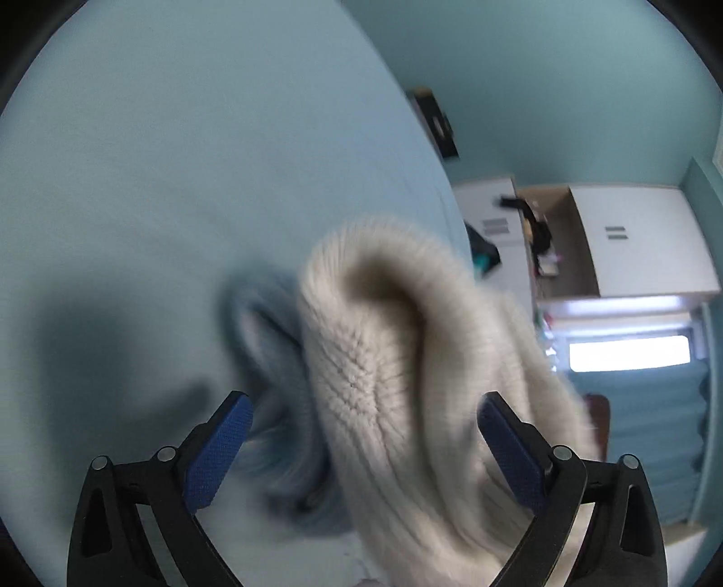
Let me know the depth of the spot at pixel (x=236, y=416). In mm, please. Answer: 92mm.
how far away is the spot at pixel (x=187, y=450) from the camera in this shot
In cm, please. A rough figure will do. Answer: 6cm.
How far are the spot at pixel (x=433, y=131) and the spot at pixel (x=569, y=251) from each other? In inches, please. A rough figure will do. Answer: 47in.
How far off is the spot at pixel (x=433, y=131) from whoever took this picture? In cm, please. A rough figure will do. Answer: 112cm.
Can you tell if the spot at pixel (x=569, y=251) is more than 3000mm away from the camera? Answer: No.
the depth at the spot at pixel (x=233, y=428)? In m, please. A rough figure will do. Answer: 0.09m.
